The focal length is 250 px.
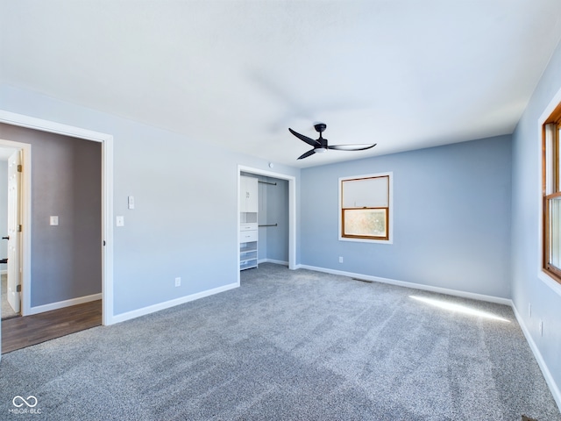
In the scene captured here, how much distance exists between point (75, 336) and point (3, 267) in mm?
4359

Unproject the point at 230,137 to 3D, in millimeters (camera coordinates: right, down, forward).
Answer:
(-752, -1112, 3764)

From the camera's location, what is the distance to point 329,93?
2416 mm

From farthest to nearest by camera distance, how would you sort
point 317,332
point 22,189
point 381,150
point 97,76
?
point 381,150, point 22,189, point 317,332, point 97,76

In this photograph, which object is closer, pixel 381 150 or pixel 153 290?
pixel 153 290

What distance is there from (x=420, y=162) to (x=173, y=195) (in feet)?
13.8

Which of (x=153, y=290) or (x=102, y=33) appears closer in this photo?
(x=102, y=33)

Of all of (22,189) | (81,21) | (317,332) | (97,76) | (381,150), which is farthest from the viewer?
(381,150)

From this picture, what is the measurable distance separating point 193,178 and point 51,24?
7.86 feet

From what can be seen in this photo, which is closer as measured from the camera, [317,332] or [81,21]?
[81,21]

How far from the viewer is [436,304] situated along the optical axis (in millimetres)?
3652

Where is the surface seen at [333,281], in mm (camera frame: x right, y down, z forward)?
(1037, 1397, 4844)

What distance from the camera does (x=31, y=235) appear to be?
3.39 m

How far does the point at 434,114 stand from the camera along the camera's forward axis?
2920 millimetres

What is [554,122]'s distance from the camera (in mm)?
2053

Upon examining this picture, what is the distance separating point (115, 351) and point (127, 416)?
3.21 ft

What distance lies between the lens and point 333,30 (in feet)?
5.24

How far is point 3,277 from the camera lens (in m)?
4.80

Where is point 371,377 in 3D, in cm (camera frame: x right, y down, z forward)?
(74, 135, 201)

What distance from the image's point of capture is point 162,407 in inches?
66.4

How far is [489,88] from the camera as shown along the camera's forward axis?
2.31 meters

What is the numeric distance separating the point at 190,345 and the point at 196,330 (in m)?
0.33

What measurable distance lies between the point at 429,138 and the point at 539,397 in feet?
10.5
